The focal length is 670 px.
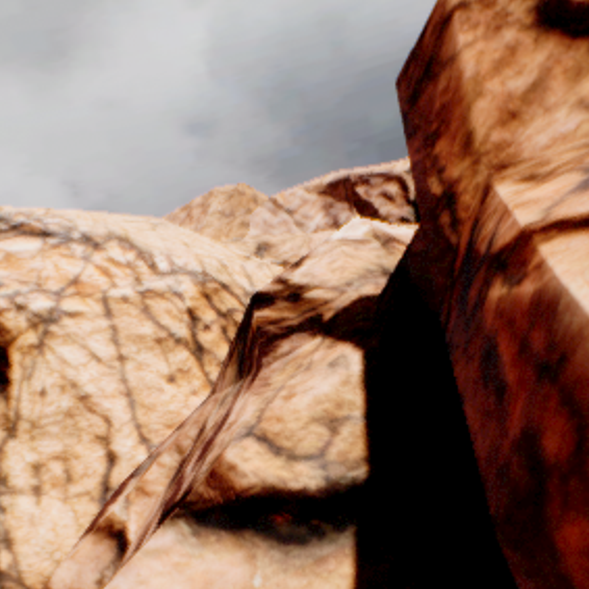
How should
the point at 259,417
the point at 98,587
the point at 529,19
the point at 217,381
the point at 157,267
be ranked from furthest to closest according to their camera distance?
the point at 157,267 > the point at 217,381 > the point at 98,587 > the point at 259,417 > the point at 529,19

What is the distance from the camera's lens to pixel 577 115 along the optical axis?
443cm

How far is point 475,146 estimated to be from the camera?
504 cm

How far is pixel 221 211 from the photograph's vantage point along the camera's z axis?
79.4 m

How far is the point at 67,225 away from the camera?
18.5m

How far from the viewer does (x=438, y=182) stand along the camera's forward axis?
5341mm

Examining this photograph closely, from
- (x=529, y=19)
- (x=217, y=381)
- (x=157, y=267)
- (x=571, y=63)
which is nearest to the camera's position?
(x=571, y=63)

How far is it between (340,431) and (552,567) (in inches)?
127

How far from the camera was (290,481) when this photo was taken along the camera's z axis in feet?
17.2

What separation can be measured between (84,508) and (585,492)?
13.9m

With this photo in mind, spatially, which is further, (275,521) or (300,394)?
(300,394)

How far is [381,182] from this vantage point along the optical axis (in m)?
68.3

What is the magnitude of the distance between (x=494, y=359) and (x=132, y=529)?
592cm

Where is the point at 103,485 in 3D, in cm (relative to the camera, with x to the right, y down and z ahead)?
(-427, 431, 1446)

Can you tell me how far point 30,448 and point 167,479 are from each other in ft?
26.9

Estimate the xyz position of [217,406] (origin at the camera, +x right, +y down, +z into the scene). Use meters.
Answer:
(-0.92, 1.38, 7.91)

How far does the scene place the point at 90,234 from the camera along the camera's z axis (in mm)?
18423

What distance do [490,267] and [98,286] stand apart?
14554 millimetres

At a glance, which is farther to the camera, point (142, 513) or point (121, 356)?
point (121, 356)

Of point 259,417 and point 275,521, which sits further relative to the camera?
point 259,417

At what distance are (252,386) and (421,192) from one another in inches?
94.2

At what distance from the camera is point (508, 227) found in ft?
12.1

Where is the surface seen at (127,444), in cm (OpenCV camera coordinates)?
(-381, 349, 1501)
